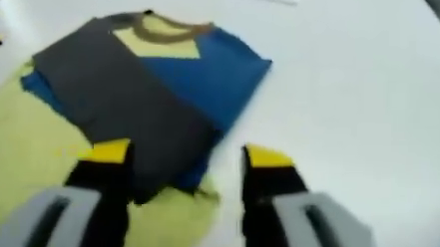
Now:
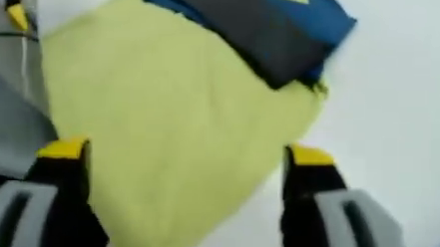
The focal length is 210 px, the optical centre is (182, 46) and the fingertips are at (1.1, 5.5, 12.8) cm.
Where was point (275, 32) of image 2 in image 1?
[147, 114]
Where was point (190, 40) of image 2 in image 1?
[51, 141]
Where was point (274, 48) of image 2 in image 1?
[142, 139]
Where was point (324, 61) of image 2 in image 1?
[213, 149]
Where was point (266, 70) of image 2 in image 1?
[130, 175]
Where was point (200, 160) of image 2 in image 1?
out of view
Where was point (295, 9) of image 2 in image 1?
[180, 70]
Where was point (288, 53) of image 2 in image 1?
[160, 144]
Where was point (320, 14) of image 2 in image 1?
[215, 68]
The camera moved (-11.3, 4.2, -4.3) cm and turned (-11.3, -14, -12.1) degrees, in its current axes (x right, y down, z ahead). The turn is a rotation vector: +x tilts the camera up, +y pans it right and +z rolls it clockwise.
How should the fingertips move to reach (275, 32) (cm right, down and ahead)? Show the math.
Match in image 1: (147, 114)
Lens distortion: too large to triangulate
Depth by eye ≈ 23.9 cm
Right of the camera ≈ 11.4 cm
Down from the camera ≈ -1.7 cm
From the fingertips = (right, down, depth) - fingertips = (11.4, -1.7, 23.9) - (1.1, 5.5, 12.8) = (10.3, -7.2, 11.1) cm
Between the fingers? no
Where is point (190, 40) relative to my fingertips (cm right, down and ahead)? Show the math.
Match in image 1: (51, 141)
Lens distortion: too large to triangulate
Depth by eye ≈ 26.0 cm
Right of the camera = (x - centre x) · depth / focal length = (190 - 182) · 26.0 / 210 = 1.0 cm
Down from the camera = (y - centre y) · depth / focal length = (40 - 46) · 26.0 / 210 = -0.7 cm
From the fingertips = (right, down, depth) - fingertips = (1.0, -0.7, 26.0) - (1.1, 5.5, 12.8) = (-0.1, -6.2, 13.2) cm
Between the fingers? no
